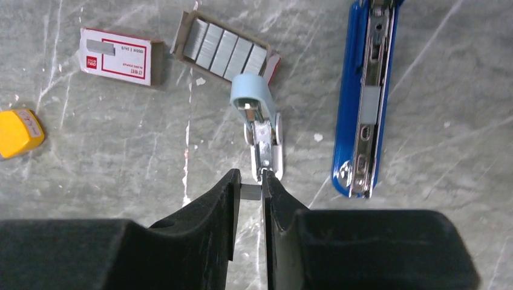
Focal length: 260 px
What does the red-and-white box at pixel <120, 57> measure lengthwise?
0.074 meters
Q: distance between the blue stapler at pixel <372, 13> and the orange-yellow block at pixel <22, 135>?
0.332 meters
Would the red-and-white box at pixel <120, 57> go between two walls 0.08 meters apart? Return a boolean.
true
